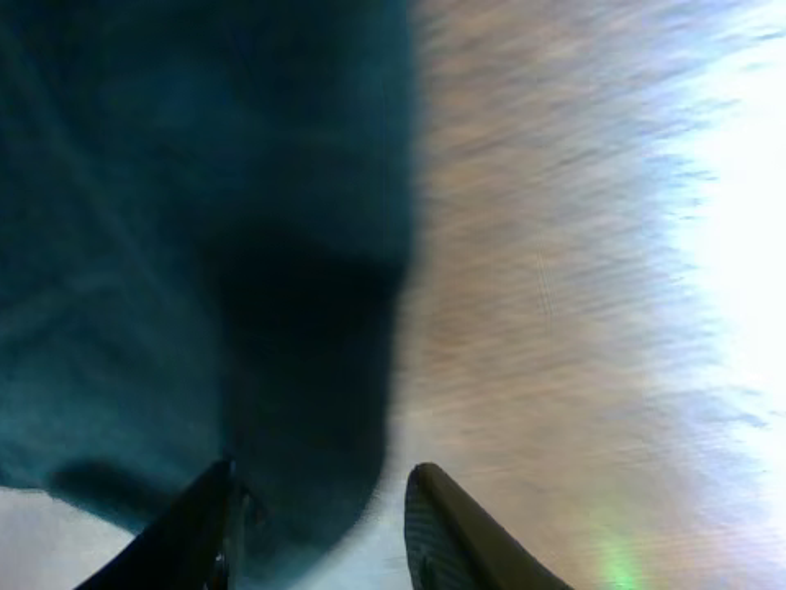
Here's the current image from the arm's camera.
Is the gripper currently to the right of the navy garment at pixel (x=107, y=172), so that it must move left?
Yes

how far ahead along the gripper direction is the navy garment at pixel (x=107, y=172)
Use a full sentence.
The along-axis distance from the fingertips to the navy garment at pixel (x=107, y=172) works out to 1.2 cm.

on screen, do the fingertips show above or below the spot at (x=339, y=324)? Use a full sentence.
The fingertips appear below the spot at (x=339, y=324) in the shot.

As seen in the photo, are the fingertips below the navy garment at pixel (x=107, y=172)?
Yes.

